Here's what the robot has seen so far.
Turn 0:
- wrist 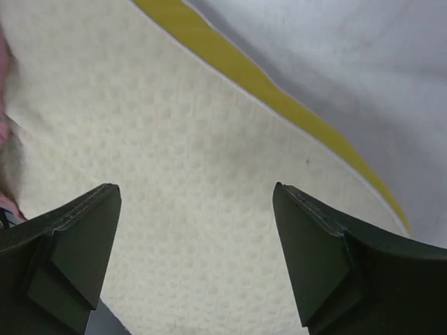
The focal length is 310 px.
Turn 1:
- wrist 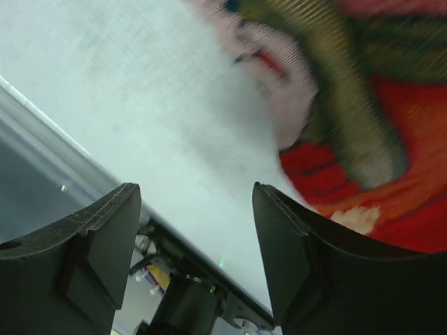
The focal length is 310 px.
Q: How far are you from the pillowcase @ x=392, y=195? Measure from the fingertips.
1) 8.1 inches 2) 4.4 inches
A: 2)
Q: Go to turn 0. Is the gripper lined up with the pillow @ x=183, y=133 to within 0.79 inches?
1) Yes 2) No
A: 2)
